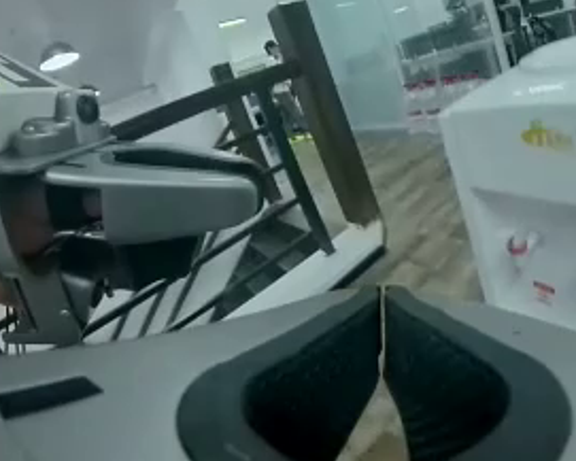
Operator: Which one is less deep in the scene, pixel (x=366, y=122) or pixel (x=551, y=222)? Answer in a sentence.
Robot: Between pixel (x=551, y=222) and pixel (x=366, y=122), the nearer to the camera turns out to be pixel (x=551, y=222).
Operator: Depth reading at pixel (x=179, y=5)? Answer in a sentence.
Robot: The distance from the camera to pixel (x=179, y=5) is 9.1 feet.
Operator: distance pixel (x=194, y=45) and pixel (x=247, y=37)
Answer in a sentence.
Robot: Between pixel (x=194, y=45) and pixel (x=247, y=37), the distance is 2.6 feet.
Operator: What's the camera depth reading for pixel (x=194, y=45)? Answer in a sentence.
Robot: Pixel (x=194, y=45) has a depth from the camera of 9.8 feet.
Operator: Range to pixel (x=247, y=37)? Answer in a sentence.
Robot: The camera's distance to pixel (x=247, y=37) comes out to 11.3 feet.
Operator: How much distance separates the camera from pixel (x=324, y=145)? Answer in a sentence.
Robot: In this image, the depth of pixel (x=324, y=145) is roughly 4.8 feet.
Operator: In this image, is pixel (x=447, y=54) over 5 feet away from the camera? Answer yes or no.
Robot: Yes
